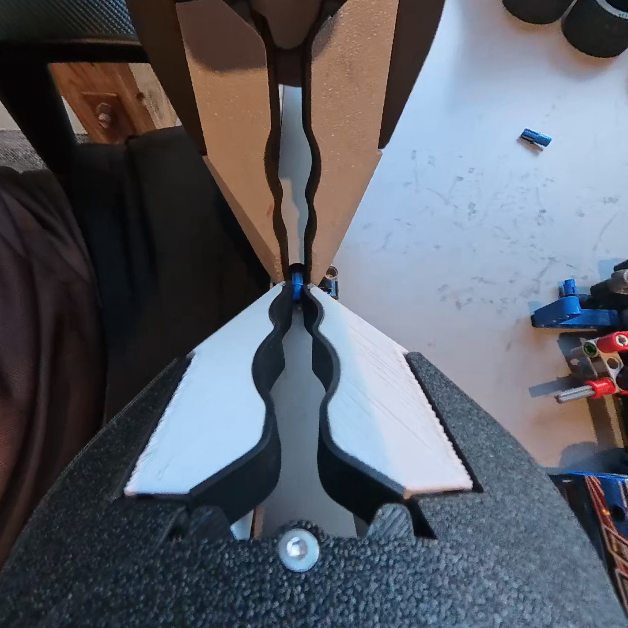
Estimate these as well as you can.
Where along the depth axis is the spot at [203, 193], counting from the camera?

~27.4 cm

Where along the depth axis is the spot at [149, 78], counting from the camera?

~83.5 cm

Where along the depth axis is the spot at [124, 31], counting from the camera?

~23.9 cm

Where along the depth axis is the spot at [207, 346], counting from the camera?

~9.8 cm

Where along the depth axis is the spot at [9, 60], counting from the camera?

~24.9 cm

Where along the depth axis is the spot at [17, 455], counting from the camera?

~15.8 cm

